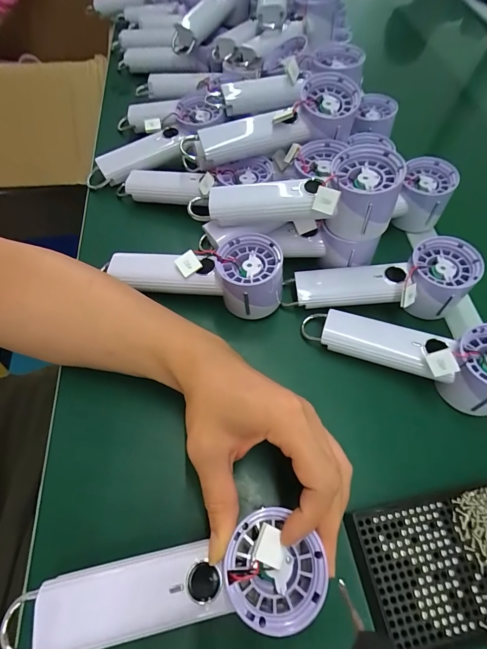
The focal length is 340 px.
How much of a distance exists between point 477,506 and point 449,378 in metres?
0.099

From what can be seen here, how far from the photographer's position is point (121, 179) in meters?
0.430

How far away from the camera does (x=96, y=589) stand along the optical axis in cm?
20.6

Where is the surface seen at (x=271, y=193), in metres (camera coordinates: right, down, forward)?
(0.027, -0.124, 0.321)

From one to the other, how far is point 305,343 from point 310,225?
12.0cm

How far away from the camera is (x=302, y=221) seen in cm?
33.3

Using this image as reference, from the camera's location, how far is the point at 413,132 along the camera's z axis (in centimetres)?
105.1

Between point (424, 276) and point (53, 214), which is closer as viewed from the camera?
point (424, 276)

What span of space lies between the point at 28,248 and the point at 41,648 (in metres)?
0.289

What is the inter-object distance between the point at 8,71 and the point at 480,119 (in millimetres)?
1177

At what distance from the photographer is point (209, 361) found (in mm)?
253

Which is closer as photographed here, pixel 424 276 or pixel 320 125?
pixel 424 276

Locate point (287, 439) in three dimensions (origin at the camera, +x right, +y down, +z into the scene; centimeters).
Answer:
(2.6, 6.9, 20.4)

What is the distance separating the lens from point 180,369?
0.250 metres

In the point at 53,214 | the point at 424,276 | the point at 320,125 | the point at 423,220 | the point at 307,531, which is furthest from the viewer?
the point at 53,214

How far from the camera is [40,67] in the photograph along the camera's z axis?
0.636 meters

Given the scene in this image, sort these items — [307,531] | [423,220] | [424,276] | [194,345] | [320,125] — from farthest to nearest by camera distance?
[423,220] → [320,125] → [424,276] → [194,345] → [307,531]

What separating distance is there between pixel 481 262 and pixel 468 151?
103.3 centimetres

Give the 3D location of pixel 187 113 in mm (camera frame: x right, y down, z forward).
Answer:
(-72, -272, 436)

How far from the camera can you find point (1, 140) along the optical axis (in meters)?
0.700

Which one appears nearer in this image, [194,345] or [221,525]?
[221,525]

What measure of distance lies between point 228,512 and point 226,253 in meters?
0.222

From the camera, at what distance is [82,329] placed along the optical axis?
0.883ft
